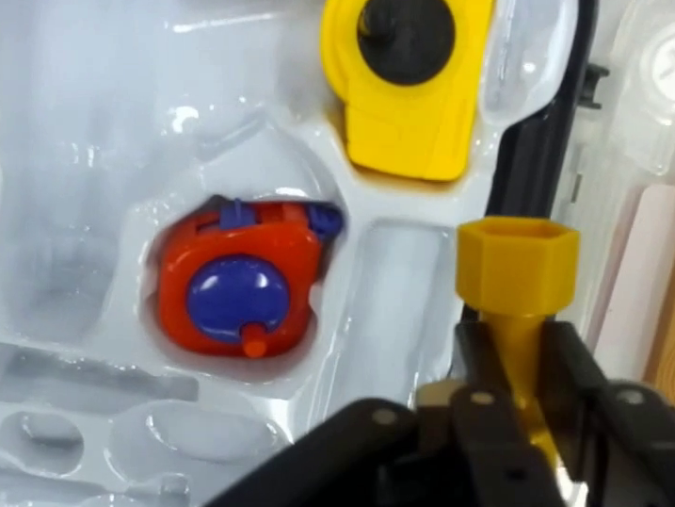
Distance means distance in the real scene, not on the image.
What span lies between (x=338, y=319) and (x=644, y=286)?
0.127m

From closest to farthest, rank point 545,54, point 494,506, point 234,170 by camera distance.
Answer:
1. point 494,506
2. point 545,54
3. point 234,170

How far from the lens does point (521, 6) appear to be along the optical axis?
0.676 feet

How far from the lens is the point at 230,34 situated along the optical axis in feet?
0.789

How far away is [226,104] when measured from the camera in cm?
24.5

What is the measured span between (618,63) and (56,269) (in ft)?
0.671

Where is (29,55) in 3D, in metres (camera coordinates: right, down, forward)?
(-0.094, -0.061, 0.225)

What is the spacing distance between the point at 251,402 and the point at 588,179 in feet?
0.455

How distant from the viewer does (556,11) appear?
8.08 inches

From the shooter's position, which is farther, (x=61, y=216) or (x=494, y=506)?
(x=61, y=216)

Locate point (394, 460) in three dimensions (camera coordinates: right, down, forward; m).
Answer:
(0.010, 0.035, 0.114)

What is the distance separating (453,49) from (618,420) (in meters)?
0.123

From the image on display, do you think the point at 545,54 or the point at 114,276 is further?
the point at 114,276

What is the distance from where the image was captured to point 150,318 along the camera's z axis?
0.784 feet

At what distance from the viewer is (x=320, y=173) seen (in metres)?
0.225

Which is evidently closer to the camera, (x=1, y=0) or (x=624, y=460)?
(x=624, y=460)

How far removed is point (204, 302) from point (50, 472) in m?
0.093

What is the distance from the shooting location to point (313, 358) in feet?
0.763

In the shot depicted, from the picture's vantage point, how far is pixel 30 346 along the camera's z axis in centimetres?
24.3

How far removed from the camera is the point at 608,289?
25.9cm

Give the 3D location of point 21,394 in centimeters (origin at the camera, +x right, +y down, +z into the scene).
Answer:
(-10.9, 4.9, 24.7)

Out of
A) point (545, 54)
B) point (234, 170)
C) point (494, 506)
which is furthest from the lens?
point (234, 170)
